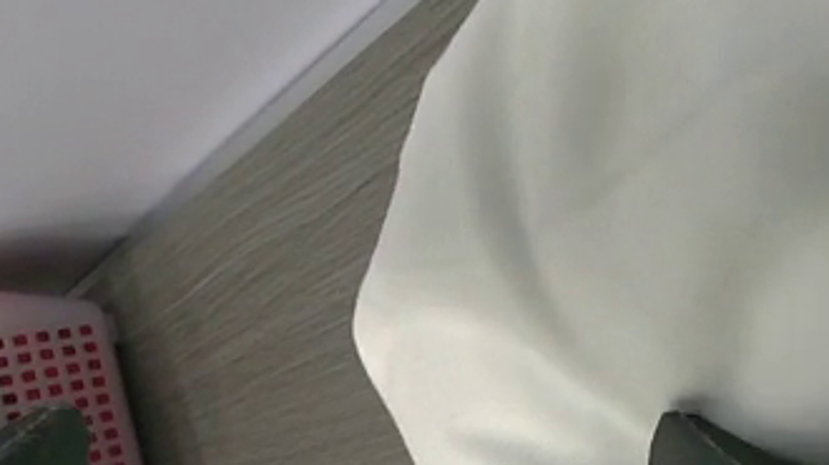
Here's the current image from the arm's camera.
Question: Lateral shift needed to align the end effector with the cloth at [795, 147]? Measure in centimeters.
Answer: right: 5.3 cm

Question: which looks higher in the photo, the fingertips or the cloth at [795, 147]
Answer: the cloth at [795, 147]

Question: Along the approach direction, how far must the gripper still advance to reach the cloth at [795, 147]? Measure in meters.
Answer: around 0.009 m

